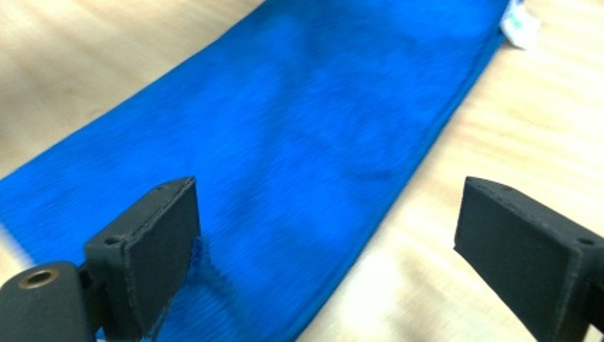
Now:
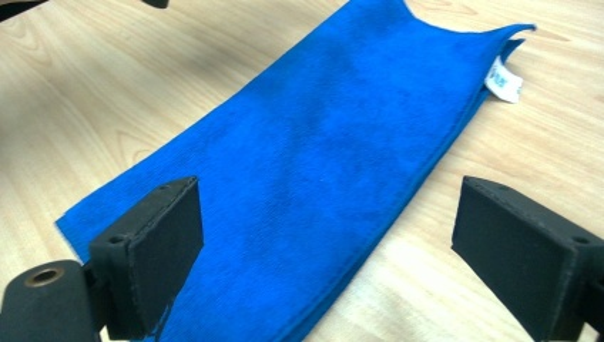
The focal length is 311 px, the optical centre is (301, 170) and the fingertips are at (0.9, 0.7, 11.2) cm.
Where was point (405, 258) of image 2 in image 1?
[420, 219]
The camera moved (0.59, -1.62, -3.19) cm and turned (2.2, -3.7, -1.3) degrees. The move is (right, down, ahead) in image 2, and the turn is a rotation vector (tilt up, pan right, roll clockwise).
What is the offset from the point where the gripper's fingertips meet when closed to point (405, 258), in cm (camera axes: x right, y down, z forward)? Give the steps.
Match in image 1: (420, 219)
Lens distortion: small
With the camera's turn undone = (420, 219) rotated by (-2.2, 3.7, 1.3) degrees = (443, 236)
Shift in x = 443 - 405 = 38 px
Pixels from centre = 443 - 301 = 142 px
Depth = (focal length × move right - pixels from centre × move ahead) / shift = (311 × 0.59 - 142 × (-3.19)) / 38 = (183.49 - (-452.98)) / 38 = 636.47 / 38 = 16.7 cm
Right of the camera = (x - centre x) × depth / focal length = (405 - 301) × 16.7 / 311 = 5.6 cm
Down from the camera = (y - centre y) × depth / focal length = (258 - 170) × 16.7 / 311 = 4.7 cm
From the fingertips = (right, down, depth) - fingertips = (5.6, 4.7, 16.7) - (0.9, 0.7, 11.2) = (4.7, 4.0, 5.5) cm
Would the fingertips close on that exact spot? no
